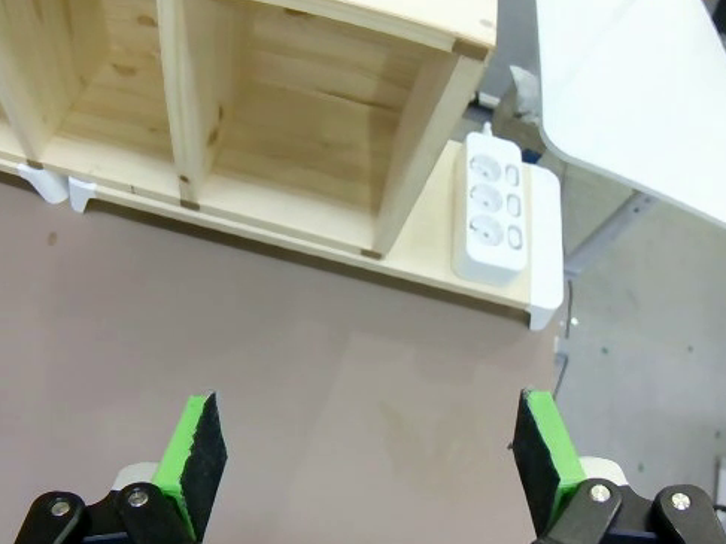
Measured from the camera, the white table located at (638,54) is nine hundred eighty-three millimetres away.
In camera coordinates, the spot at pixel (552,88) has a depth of eight hundred forty-three millimetres.
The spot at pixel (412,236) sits five hundred seventy-two millimetres from the camera.
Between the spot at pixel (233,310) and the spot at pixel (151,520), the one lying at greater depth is the spot at pixel (233,310).
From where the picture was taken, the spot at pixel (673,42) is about one thousand fifty-eight millimetres away.
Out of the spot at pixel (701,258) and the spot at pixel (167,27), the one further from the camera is the spot at pixel (701,258).
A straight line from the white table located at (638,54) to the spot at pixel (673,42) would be one hundred eighty-nine millimetres long.
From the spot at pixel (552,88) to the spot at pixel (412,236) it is four hundred sixty-nine millimetres.
